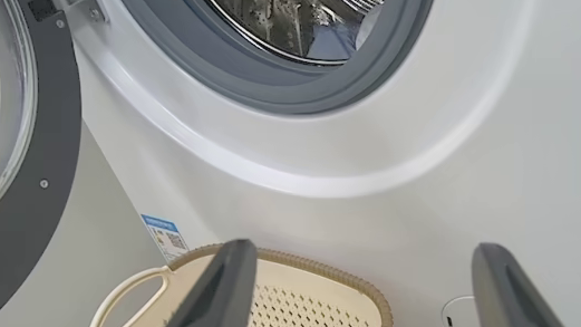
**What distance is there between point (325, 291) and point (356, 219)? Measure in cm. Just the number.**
9.5

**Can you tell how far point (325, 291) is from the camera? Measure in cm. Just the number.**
53.0

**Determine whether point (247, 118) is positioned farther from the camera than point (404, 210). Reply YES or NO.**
YES

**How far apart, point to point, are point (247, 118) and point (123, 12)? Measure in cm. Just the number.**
15.0

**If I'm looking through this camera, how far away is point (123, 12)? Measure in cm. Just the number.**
51.8

